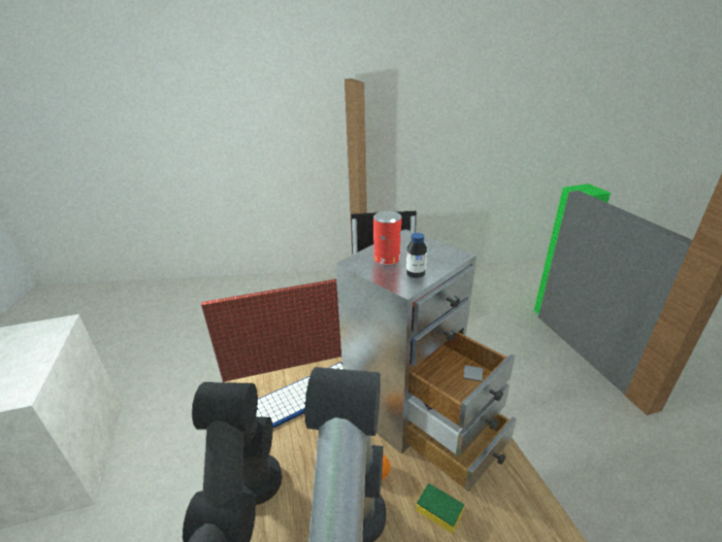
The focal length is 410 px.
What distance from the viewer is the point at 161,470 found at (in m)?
2.006

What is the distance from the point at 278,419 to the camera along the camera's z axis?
4.097 feet

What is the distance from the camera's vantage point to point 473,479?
1.022 metres

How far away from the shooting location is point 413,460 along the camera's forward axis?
3.716 ft

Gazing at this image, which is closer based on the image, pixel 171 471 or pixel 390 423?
pixel 390 423

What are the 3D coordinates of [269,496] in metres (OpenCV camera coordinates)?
(-0.237, 0.584, 1.035)

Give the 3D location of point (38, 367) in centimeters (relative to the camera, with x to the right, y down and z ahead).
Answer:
(-138.1, 41.7, 170.3)

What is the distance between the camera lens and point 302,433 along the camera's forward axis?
1.217 metres

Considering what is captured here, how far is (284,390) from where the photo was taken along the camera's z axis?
52.91 inches

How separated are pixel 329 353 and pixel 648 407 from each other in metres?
1.797

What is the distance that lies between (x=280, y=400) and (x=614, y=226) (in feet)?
6.552

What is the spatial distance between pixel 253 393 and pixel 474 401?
1.646 feet

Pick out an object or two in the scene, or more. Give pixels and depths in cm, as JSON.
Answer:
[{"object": "tile", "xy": [473, 373], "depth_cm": 110.1}, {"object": "sponge", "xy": [440, 507], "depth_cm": 98.4}, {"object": "bottle", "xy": [416, 256], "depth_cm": 93.2}, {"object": "can", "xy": [386, 237], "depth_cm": 97.2}]

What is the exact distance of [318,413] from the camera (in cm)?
66.2

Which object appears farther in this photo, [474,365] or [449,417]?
[474,365]

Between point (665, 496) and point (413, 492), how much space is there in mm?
1534

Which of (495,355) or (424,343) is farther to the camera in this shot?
(495,355)

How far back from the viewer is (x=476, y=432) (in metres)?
1.038
